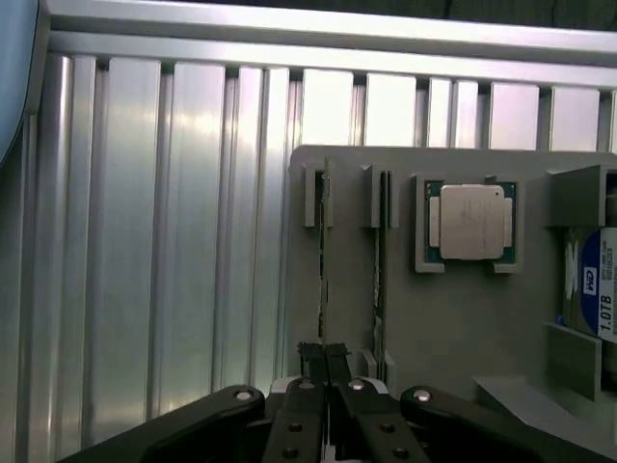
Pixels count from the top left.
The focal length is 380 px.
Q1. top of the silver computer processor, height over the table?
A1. 2.3 cm.

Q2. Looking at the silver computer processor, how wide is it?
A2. 4.0 cm.

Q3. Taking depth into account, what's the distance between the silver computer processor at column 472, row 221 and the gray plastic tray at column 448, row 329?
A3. 6.8 cm.

